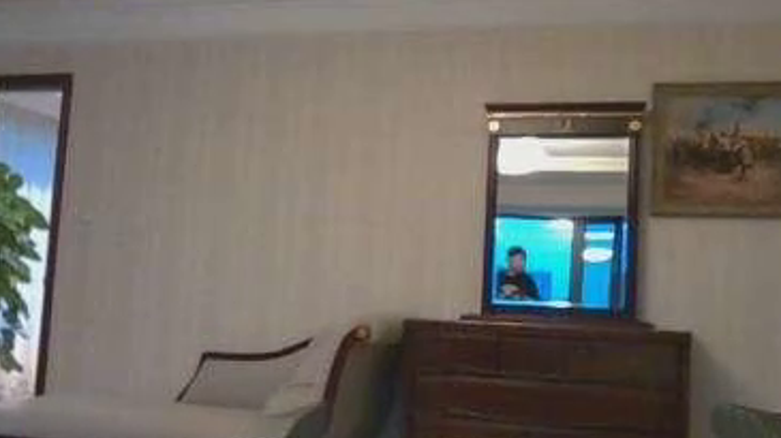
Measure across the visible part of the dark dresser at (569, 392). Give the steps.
True size ≈ 111.8 cm
Endpoints: (403, 387), (687, 396)
Apparent size = √((687 − 403)² + (396 − 387)²) = 284 px
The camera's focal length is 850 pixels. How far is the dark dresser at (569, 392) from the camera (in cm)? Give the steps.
Distance from the camera = focal length × true size / apparent size = 850 × 111.8 / 284 = 334.6 cm
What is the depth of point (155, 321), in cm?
422.4
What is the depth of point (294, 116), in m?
4.16
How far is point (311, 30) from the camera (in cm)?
418.5
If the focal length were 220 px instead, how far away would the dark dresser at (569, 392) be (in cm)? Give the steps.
Distance from the camera = focal length × true size / apparent size = 220 × 111.8 / 284 = 86.6 cm
